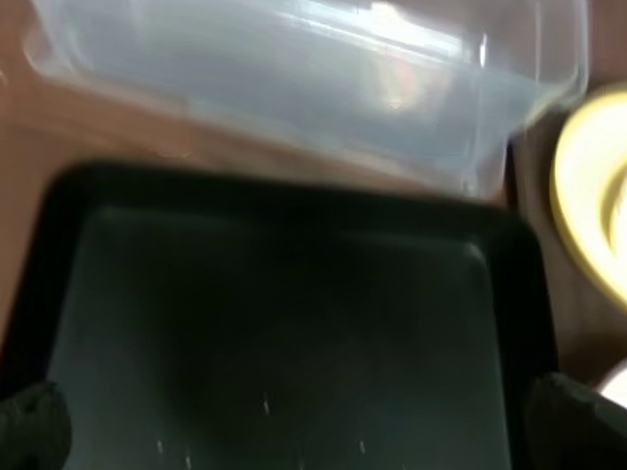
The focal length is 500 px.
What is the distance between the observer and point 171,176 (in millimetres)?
268

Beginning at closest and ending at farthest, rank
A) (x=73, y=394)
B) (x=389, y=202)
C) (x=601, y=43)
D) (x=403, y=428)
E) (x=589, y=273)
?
(x=73, y=394) → (x=403, y=428) → (x=389, y=202) → (x=589, y=273) → (x=601, y=43)

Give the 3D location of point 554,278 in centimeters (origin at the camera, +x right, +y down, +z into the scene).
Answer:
(15.3, 2.8, 32.2)

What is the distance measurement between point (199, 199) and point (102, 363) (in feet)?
0.34

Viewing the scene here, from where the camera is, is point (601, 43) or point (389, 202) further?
point (601, 43)

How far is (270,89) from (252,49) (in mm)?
33

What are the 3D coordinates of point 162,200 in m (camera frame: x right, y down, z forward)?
(-0.088, -0.020, 0.285)

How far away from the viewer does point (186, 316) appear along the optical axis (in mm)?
271

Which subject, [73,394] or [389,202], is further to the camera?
[389,202]

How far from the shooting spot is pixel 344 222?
0.30 metres

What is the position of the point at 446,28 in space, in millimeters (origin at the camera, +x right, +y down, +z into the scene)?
(98, -154, 371)

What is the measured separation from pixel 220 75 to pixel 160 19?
47 mm

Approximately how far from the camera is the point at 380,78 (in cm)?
28.6

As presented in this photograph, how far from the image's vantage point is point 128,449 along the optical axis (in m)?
0.24

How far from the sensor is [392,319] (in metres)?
0.29

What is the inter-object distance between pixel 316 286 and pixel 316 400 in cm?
6.4

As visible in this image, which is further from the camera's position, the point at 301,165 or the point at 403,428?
the point at 301,165

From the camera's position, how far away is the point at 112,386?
9.86 inches

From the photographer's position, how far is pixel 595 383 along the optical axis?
0.30 m

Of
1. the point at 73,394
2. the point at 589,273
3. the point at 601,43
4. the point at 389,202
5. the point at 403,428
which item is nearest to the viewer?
the point at 73,394

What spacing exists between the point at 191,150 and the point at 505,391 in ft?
0.78

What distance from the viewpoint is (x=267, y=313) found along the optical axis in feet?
0.92

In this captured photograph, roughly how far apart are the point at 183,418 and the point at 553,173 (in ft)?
0.90
